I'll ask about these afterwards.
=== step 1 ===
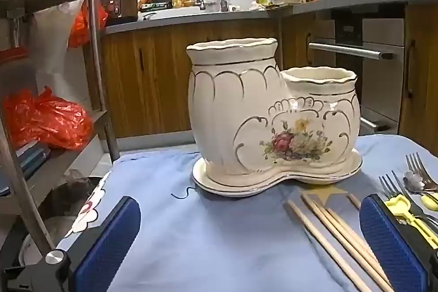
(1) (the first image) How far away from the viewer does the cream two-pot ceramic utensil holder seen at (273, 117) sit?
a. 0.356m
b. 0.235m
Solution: b
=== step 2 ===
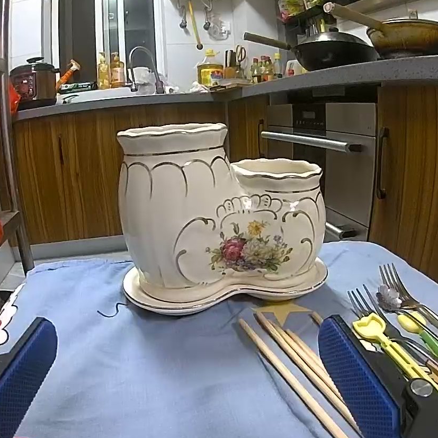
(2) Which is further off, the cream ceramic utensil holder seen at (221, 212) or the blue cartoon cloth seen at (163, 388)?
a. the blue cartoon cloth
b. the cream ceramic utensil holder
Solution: b
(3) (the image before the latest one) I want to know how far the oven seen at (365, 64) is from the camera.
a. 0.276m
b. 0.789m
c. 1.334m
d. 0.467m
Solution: b
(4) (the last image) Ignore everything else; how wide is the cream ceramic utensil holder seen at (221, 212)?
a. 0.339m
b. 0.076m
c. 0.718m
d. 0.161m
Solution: d
